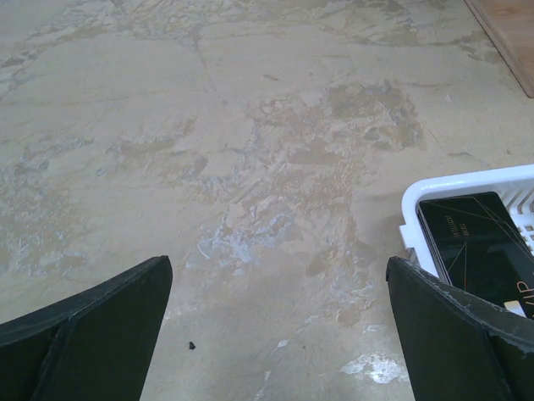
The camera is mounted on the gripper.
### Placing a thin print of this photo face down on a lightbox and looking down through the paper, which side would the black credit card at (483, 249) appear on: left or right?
left

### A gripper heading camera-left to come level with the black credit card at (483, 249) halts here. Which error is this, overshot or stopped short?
overshot

